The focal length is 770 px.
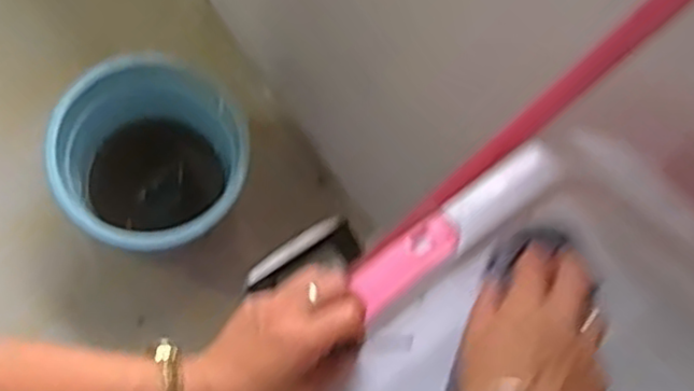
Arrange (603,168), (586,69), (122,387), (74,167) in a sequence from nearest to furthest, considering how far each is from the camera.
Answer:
(122,387) < (586,69) < (603,168) < (74,167)

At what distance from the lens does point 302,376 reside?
504 millimetres

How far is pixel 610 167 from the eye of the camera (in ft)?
1.965

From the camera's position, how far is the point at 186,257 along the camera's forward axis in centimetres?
155.0

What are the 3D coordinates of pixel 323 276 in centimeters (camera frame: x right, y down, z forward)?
(-1.8, 5.5, 52.2)

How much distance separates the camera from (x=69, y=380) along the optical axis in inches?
16.94

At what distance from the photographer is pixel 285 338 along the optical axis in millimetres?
489

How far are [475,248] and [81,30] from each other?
146.7 centimetres

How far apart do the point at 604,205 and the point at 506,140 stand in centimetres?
8.4

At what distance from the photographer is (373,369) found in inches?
21.81

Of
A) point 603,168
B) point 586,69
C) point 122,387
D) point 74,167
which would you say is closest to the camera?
point 122,387

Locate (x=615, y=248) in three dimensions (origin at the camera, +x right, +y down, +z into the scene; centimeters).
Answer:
(19.1, 3.8, 59.4)

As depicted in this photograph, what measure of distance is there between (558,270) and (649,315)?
9.8 cm

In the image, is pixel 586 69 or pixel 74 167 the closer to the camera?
pixel 586 69

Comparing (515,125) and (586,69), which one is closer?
(586,69)

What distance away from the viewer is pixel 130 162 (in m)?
1.410

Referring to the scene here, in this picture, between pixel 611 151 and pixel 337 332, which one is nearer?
pixel 337 332

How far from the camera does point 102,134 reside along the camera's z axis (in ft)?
4.493

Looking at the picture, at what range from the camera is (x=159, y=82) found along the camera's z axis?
4.400ft

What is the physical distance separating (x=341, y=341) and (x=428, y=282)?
100mm

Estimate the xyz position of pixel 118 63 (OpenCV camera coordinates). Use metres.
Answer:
(-0.398, -0.229, 1.286)

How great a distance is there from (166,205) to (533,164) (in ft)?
3.114

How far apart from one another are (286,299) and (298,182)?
1007 mm
